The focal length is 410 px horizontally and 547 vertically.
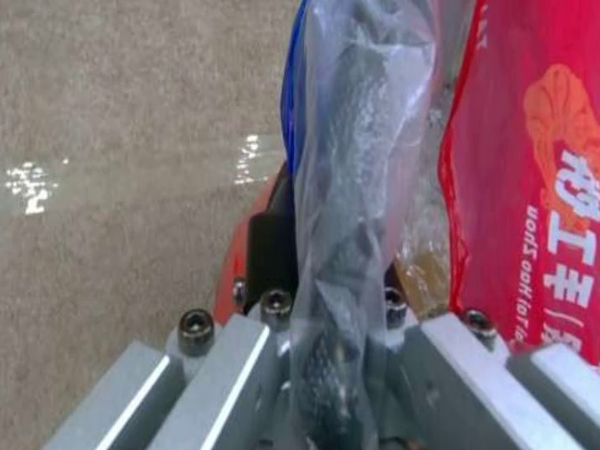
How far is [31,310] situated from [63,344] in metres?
0.038

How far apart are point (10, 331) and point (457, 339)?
1.220 feet

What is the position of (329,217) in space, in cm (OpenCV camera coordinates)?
(0.7, -0.2, 10.3)

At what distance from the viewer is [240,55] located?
18.56 inches

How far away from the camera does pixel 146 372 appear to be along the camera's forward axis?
8.0 cm

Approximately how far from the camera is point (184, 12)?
47.0 cm

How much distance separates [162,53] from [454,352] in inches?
17.23

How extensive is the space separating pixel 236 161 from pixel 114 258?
14.4 cm

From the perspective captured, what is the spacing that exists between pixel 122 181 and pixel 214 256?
10.8cm

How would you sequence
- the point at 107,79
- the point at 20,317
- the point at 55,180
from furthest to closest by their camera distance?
1. the point at 107,79
2. the point at 55,180
3. the point at 20,317

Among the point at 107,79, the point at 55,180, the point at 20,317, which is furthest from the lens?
the point at 107,79

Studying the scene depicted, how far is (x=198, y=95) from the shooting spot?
17.32 inches

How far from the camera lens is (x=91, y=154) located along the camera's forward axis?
1.275ft

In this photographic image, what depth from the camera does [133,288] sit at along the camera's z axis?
1.193 ft

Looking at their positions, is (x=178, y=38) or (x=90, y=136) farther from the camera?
(x=178, y=38)

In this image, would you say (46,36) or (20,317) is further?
(46,36)

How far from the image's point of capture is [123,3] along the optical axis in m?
0.452

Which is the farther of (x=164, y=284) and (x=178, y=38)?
(x=178, y=38)

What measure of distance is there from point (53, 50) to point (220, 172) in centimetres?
20.8

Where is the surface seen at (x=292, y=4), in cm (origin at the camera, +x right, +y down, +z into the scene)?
(-1.1, -21.4, 51.7)

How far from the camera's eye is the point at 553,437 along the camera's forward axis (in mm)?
69

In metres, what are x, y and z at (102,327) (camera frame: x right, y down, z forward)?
(-0.175, 0.068, 0.348)

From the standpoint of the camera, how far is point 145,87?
1.397 feet
